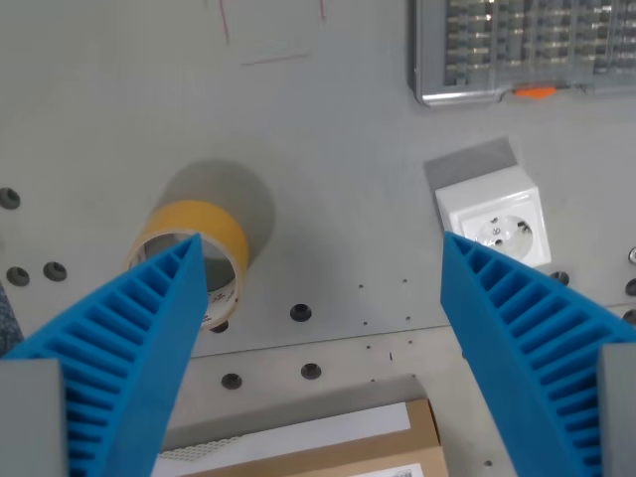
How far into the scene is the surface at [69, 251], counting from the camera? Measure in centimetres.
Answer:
The camera is 46.9 centimetres from the surface at [69, 251].
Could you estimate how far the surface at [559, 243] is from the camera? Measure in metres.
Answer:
The surface at [559, 243] sits about 0.476 metres away.
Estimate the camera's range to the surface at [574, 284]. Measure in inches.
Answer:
Close to 19.5 inches.
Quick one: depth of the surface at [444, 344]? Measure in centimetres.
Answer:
Roughly 51.5 centimetres from the viewpoint.
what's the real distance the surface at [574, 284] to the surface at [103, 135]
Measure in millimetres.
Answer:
That's roughly 383 millimetres.
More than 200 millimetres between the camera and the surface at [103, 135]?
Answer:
yes
